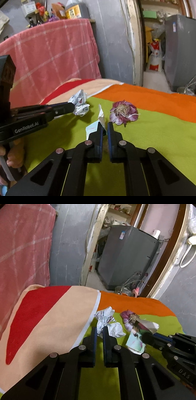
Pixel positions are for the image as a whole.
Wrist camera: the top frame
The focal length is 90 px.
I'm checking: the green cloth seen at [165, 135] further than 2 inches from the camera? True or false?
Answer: True.
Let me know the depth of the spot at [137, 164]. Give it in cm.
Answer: 4.7 centimeters, roughly.
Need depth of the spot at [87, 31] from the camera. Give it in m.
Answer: Depth: 0.381 meters.
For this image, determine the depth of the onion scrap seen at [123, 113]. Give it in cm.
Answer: Somewhere near 14.5 centimeters.
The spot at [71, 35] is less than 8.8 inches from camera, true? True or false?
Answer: False.
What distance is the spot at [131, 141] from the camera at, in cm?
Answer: 11.8 centimeters.
